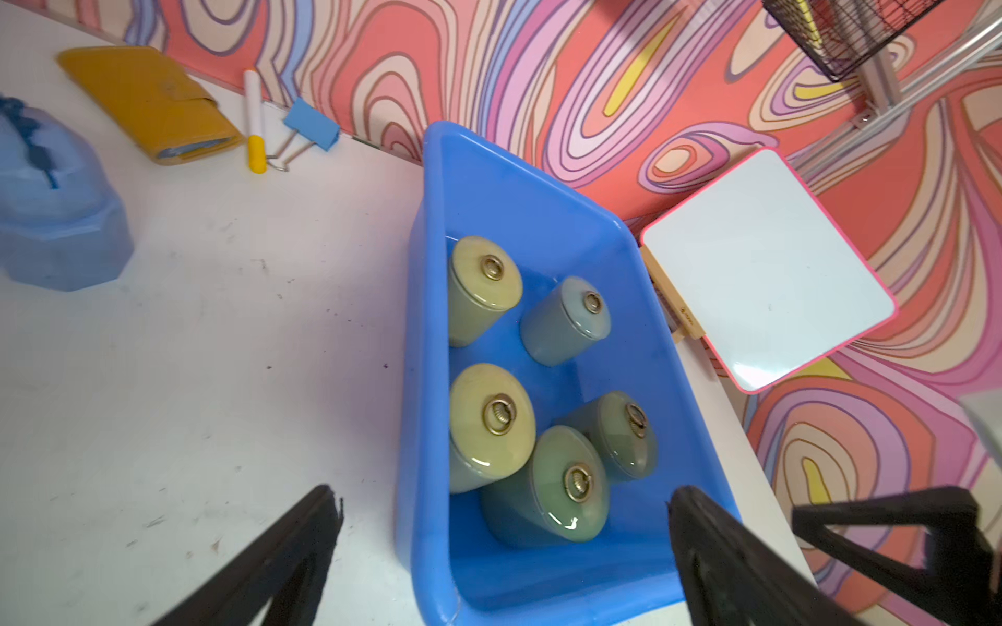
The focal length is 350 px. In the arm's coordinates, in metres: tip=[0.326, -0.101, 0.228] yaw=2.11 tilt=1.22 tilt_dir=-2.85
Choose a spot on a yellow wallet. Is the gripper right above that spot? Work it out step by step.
Yellow wallet: at (162, 107)
Going straight down, the gripper lands at: (325, 568)
Error right in the image ≈ -0.231 m
Error up in the image ≈ 0.300 m
Image right, in the arm's axes = (cos(yaw), sin(yaw)) = (cos(2.11), sin(2.11)) = (-0.513, 0.858)
Image up, in the arm's axes = (-sin(yaw), cos(yaw)) = (-0.858, -0.513)
Move = error right · image right + error up · image up = -0.231 · (-0.513, 0.858) + 0.300 · (-0.858, -0.513) = (-0.139, -0.352) m
Goal = tip + move = (0.326, -0.101) + (-0.139, -0.352) = (0.187, -0.453) m
Length of the move = √((-0.139)² + (-0.352)²) = 0.378 m
Lined up (within 0.02 m)? 0.378 ≥ 0.02, so no
